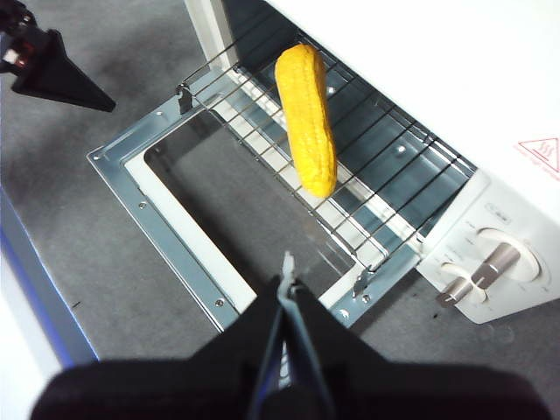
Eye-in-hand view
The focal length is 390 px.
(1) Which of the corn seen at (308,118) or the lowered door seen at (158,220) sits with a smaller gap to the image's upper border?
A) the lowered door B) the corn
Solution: B
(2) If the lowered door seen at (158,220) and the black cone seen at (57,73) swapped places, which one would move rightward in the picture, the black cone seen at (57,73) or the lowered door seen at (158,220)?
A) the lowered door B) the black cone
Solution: B
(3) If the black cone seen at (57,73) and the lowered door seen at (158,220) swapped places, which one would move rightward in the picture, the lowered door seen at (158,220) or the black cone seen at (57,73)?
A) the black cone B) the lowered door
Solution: A
